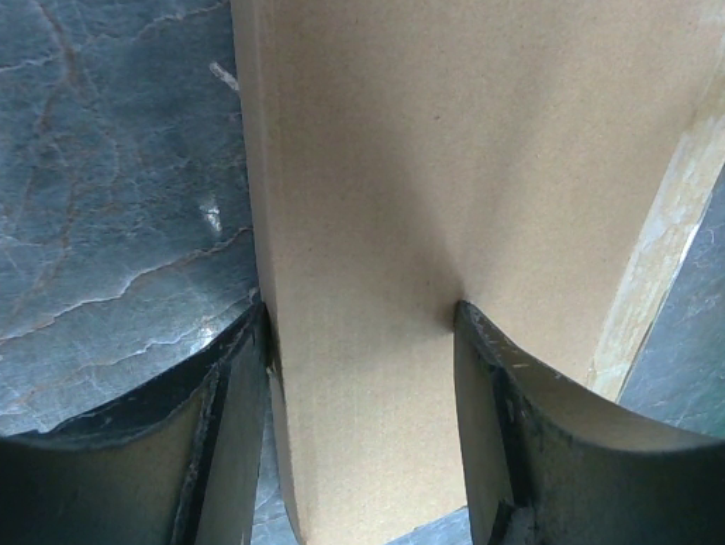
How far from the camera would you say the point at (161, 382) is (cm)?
9.5cm.
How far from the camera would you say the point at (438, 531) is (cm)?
30.5cm.
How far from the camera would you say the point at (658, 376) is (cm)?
31.7cm.
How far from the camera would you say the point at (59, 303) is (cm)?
12.8cm.
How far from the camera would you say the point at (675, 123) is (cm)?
13.5cm.
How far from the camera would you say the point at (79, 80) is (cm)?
10.3cm.
